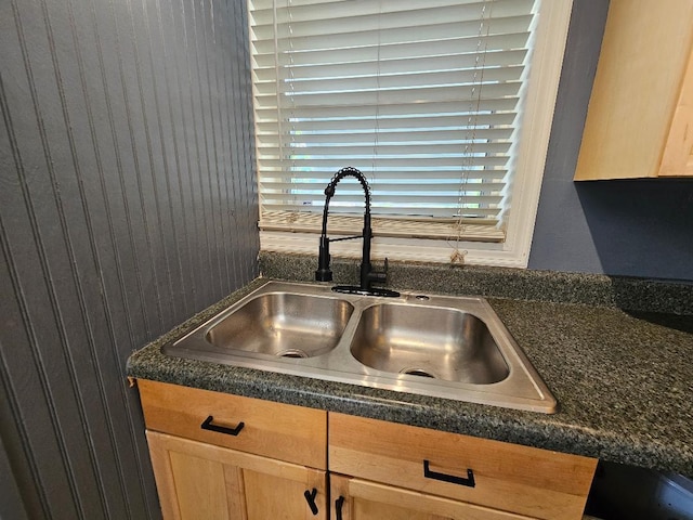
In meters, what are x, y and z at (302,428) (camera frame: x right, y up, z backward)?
(-0.09, -0.35, -0.62)

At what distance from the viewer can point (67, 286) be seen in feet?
1.70

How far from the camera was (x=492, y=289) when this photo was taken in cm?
104

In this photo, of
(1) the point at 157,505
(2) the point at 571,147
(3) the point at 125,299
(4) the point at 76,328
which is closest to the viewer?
(4) the point at 76,328

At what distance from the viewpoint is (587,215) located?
37.6 inches

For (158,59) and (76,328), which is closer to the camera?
(76,328)

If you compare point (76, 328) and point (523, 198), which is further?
point (523, 198)

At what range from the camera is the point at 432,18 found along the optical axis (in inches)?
37.0

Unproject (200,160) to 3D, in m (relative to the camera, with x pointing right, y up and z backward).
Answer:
(-0.42, 0.28, -0.84)

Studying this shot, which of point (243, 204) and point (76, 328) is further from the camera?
point (243, 204)

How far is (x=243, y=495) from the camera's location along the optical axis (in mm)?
703

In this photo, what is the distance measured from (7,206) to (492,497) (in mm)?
932

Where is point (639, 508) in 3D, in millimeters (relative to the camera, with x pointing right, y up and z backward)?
(653, -554, -659)

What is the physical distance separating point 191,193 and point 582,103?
3.84 ft

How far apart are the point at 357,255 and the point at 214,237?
20.4 inches

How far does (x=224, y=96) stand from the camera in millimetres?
940

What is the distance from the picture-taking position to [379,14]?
97cm

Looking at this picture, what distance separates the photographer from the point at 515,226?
1.01 m

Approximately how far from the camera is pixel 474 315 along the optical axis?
0.92 metres

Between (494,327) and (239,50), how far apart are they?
1.21 meters

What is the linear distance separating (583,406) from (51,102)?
1.04 meters

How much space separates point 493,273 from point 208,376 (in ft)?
3.02

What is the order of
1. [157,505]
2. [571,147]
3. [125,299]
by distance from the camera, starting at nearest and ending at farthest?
[125,299] → [157,505] → [571,147]
